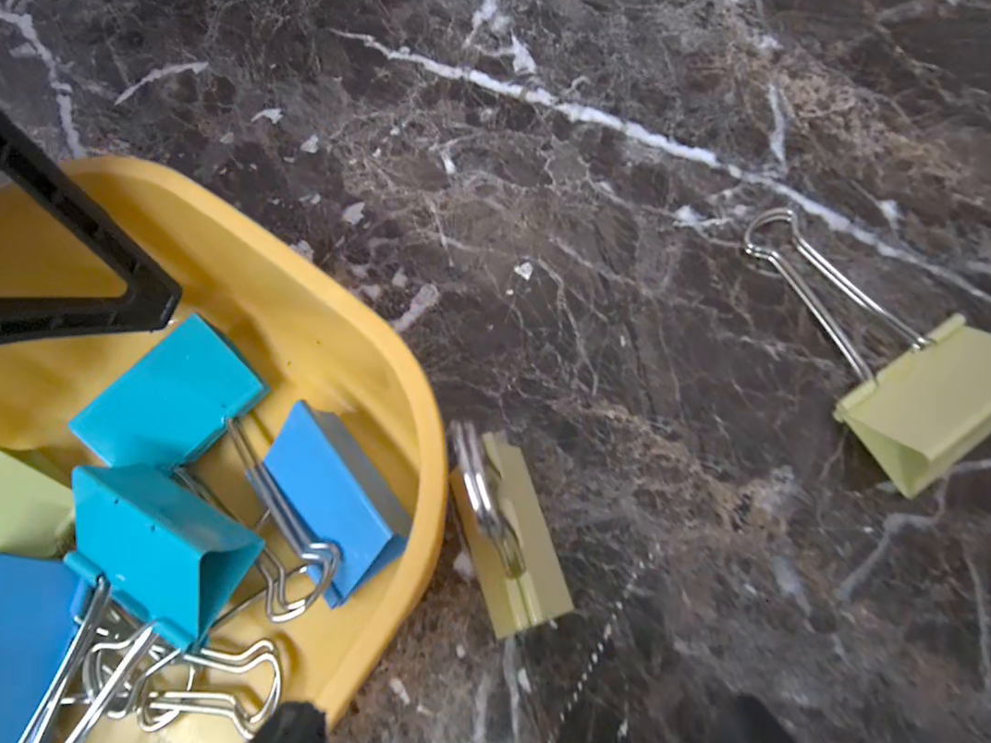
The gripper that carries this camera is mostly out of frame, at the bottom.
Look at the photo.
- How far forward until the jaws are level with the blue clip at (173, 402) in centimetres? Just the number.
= 11.2
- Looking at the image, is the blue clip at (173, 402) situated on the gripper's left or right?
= left
